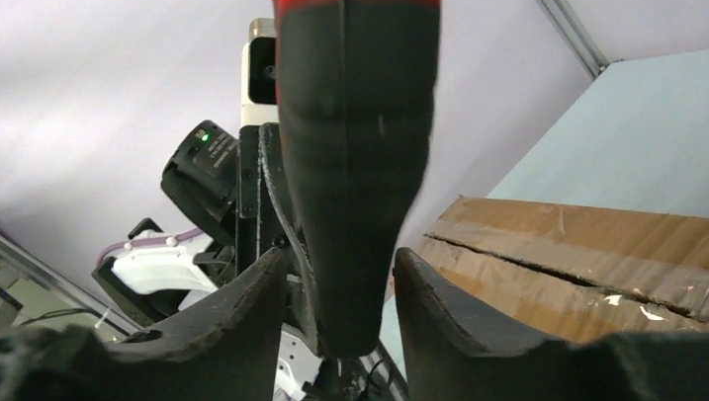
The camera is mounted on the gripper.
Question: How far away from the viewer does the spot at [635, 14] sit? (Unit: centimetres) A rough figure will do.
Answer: ~74 cm

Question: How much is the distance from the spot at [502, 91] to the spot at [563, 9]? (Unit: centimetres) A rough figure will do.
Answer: ~19 cm

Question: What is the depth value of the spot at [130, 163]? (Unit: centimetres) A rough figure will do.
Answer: ~74 cm

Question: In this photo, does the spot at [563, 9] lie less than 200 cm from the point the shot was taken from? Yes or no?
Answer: yes

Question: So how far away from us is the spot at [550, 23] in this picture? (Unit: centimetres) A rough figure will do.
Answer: ~88 cm

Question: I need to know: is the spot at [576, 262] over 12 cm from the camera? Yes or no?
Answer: yes

